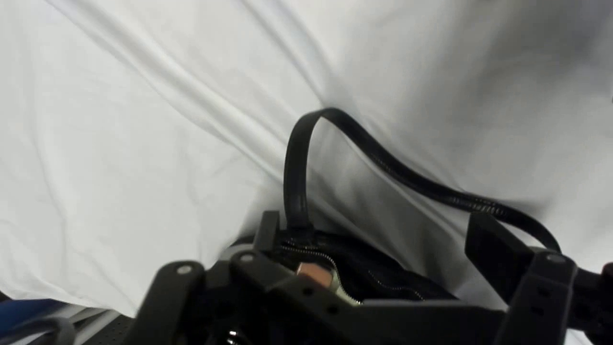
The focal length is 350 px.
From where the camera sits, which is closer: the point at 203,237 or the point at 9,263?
the point at 203,237

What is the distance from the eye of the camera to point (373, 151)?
31.6 centimetres

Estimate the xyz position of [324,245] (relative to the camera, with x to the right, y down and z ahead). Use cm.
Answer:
(1.3, 5.5, 27.3)

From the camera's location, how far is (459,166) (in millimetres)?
304

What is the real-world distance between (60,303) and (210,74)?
836 millimetres

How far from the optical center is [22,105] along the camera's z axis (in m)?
0.413

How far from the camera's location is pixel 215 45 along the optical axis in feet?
1.059

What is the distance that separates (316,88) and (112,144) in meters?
0.247

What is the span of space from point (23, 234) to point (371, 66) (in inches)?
20.63

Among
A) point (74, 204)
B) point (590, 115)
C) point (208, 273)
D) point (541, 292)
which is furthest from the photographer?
point (74, 204)

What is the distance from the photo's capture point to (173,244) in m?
0.428

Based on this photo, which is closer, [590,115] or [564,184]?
[590,115]

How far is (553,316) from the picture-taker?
0.273 ft

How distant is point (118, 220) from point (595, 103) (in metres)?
0.495

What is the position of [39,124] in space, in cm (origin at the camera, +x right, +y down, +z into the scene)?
(-31.7, -6.0, 41.6)

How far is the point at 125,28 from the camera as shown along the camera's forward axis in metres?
0.339

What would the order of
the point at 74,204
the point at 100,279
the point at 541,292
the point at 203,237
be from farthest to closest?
the point at 100,279, the point at 74,204, the point at 203,237, the point at 541,292

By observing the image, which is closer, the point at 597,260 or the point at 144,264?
the point at 597,260

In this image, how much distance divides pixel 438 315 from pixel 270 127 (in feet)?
0.869

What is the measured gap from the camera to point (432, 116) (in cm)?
29.6

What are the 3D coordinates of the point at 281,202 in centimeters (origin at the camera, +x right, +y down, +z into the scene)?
(-2.7, 2.9, 36.2)

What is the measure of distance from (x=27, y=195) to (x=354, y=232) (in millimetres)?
434

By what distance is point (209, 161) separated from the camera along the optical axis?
370 millimetres
